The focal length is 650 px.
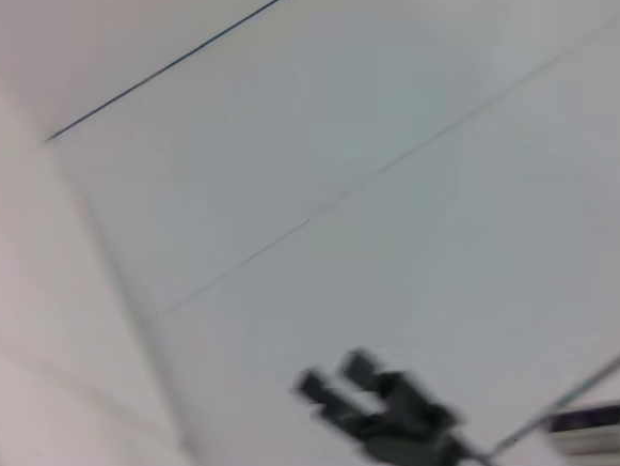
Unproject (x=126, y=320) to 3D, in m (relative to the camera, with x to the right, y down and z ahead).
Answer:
(-0.219, 0.104, 0.777)

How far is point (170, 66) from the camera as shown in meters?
1.026

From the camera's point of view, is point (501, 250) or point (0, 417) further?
point (501, 250)

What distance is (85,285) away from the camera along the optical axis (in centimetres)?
69.6

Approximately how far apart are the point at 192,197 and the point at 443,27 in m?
0.436

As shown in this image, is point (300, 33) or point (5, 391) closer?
point (5, 391)

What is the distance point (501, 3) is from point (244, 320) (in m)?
0.581

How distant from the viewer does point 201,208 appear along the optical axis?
0.903 metres

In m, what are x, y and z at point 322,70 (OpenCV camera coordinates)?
(0.019, -0.240, 0.961)

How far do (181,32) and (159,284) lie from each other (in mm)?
407

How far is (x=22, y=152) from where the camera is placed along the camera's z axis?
768mm

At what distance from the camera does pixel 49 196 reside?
0.766 m

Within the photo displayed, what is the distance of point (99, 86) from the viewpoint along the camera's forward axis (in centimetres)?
100.7

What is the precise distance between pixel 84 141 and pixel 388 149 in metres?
0.464

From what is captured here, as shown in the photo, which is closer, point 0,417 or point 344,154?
point 0,417

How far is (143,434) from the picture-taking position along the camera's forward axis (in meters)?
0.603

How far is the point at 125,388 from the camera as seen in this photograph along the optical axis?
62.8 centimetres

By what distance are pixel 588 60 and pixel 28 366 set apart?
0.782 metres

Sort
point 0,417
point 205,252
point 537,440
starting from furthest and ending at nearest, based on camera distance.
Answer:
point 205,252 > point 537,440 > point 0,417

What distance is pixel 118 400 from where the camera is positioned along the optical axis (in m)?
0.593

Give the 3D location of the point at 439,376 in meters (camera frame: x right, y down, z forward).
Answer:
(0.147, 0.164, 0.744)

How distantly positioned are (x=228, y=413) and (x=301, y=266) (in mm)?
201

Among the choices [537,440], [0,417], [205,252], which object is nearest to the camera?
[0,417]
